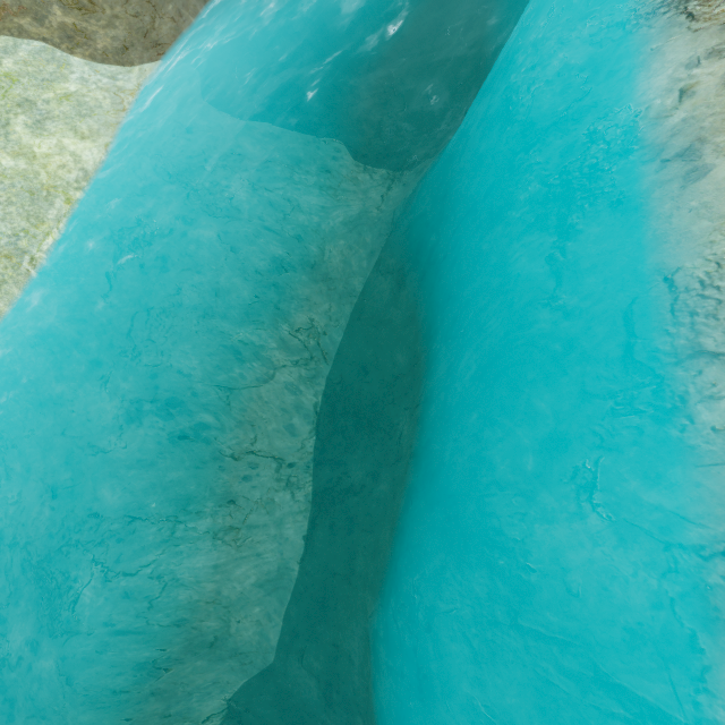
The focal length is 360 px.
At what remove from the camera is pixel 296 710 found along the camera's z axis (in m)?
10.3

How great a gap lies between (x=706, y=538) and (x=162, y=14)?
1765 centimetres

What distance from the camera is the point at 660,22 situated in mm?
4590

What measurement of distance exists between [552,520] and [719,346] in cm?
227

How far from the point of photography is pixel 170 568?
29.2 ft

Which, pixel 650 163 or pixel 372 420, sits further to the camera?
pixel 372 420

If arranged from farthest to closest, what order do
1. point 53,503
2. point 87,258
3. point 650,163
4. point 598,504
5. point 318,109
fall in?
point 318,109 → point 87,258 → point 53,503 → point 650,163 → point 598,504

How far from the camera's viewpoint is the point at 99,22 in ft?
37.9

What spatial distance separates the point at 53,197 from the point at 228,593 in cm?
1182

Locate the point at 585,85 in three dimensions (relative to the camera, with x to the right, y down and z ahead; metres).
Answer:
(3.15, -3.92, 5.13)

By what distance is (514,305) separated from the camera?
5012mm

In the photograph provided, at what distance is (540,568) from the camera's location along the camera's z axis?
387cm

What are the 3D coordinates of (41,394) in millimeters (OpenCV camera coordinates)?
(-8396, 844, 9477)

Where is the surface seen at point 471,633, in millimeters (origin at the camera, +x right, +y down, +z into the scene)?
(1285, 3190, 4262)

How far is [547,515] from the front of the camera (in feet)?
12.9

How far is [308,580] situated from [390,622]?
472cm

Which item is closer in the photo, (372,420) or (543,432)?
(543,432)

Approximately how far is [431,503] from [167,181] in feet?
36.9

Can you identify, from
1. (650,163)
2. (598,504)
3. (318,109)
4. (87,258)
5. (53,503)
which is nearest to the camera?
(598,504)

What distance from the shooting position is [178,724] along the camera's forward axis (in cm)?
928

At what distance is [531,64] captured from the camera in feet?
20.0

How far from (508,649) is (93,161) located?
14418mm

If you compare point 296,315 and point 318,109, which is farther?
point 318,109
